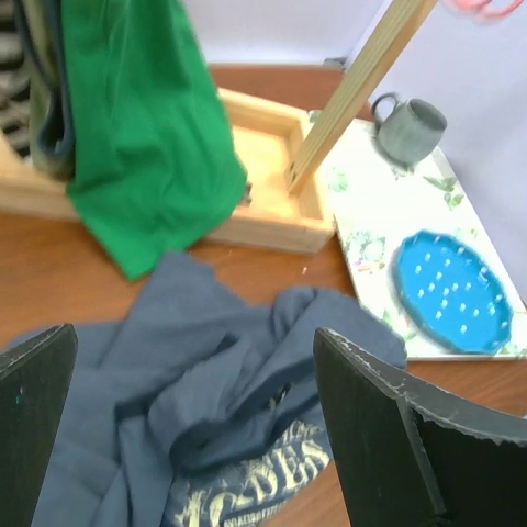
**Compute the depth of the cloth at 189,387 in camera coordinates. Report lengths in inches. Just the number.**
13.6

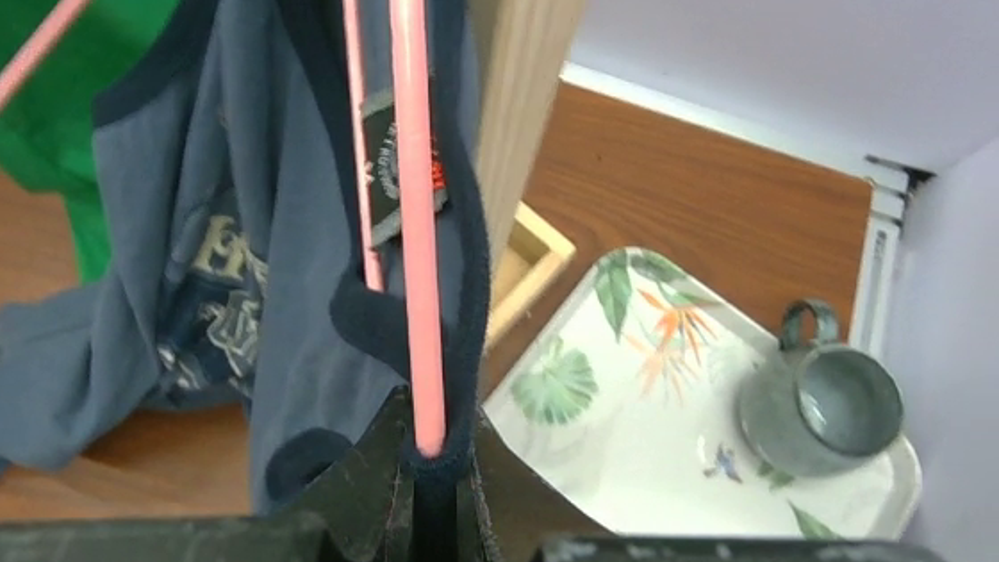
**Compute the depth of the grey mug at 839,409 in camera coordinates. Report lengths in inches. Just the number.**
20.1

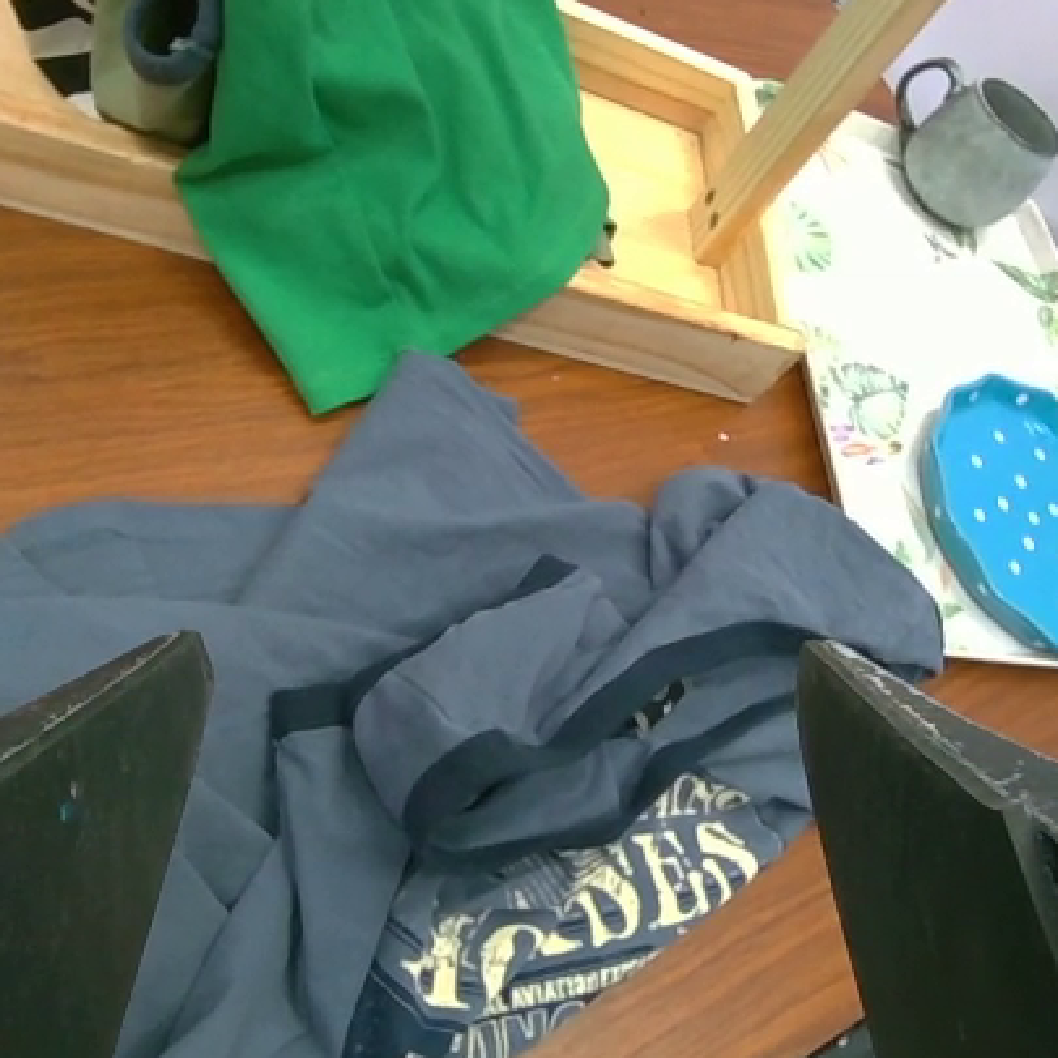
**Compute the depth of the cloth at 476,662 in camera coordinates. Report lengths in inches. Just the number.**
13.4

